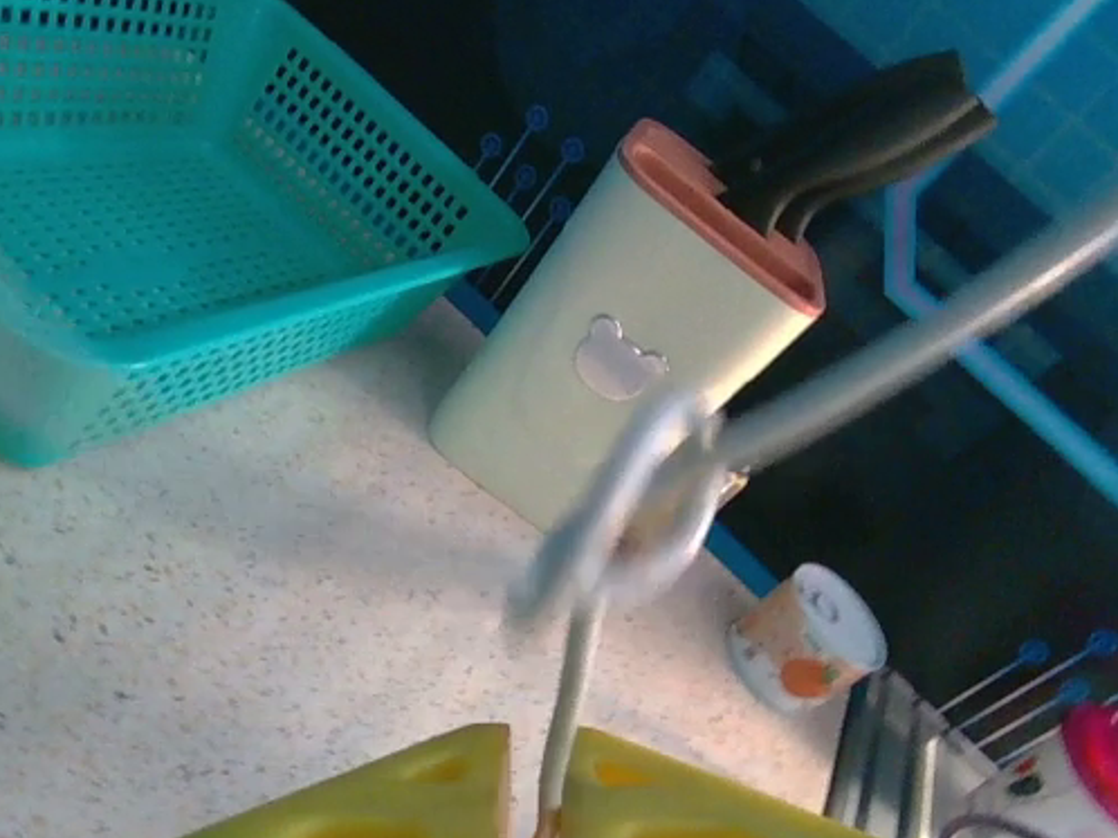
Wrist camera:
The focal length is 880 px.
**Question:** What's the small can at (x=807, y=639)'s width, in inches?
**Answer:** Close to 3.6 inches.

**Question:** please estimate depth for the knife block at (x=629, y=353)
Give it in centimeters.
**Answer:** Approximately 45.2 centimeters.

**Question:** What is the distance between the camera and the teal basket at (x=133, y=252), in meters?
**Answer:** 0.479 meters from the camera.

